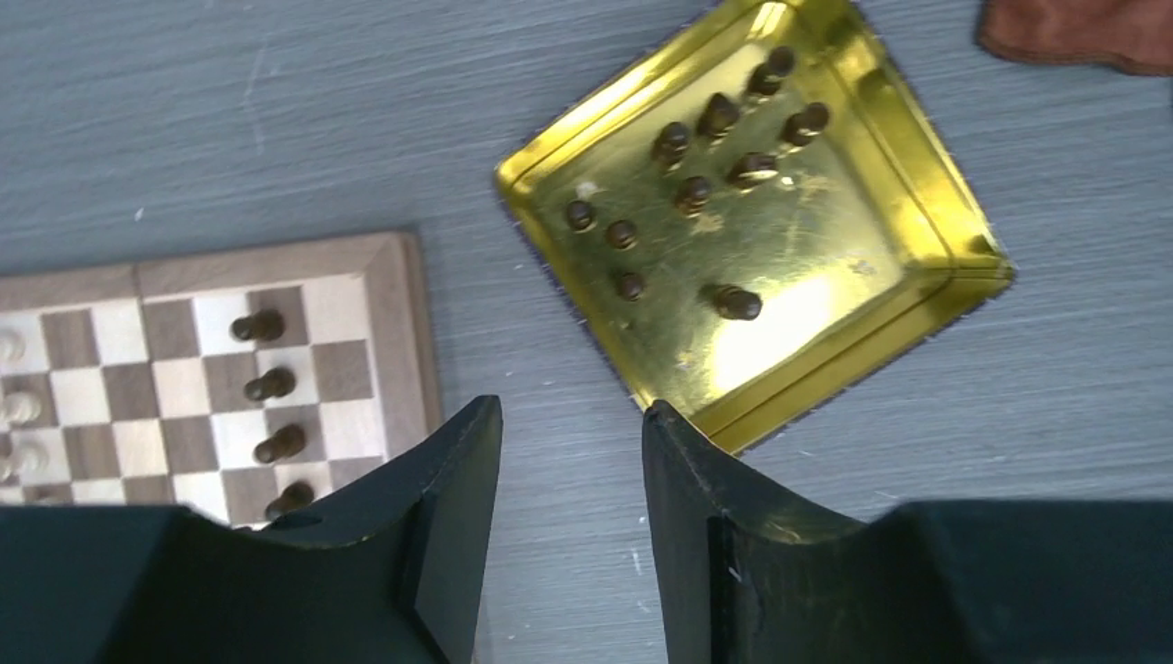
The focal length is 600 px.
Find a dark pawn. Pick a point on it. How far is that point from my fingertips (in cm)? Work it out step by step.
Where the fingertips would meet: pixel (567, 412), depth ≈ 14.9 cm
Dark pawn: pixel (282, 446), depth ≈ 29.3 cm
Forward = object depth - fingertip depth = 29.3 - 14.9 = 14.4 cm
Right of the fingertips ≈ -14.3 cm
Down from the fingertips ≈ 3.5 cm
Straight-line distance = sqrt(forward^2 + right^2 + down^2) = sqrt(14.4^2 + (-14.3)^2 + 3.5^2) = 20.6 cm
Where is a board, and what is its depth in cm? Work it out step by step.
Pixel: (136, 367)
Edges: (38, 413), (433, 366)
Span in pixels = sqrt((433 - 38)^2 + (413 - 366)^2) = 398 px
Real span ≈ 21.6 cm
Distance from the camera = focal length * real span / span in pixels = 600 * 21.6 / 398 = 32.6 cm
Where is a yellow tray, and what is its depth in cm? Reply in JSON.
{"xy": [844, 252], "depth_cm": 30.3}
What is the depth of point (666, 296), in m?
0.31
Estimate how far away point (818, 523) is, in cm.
7.2
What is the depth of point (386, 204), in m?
0.32
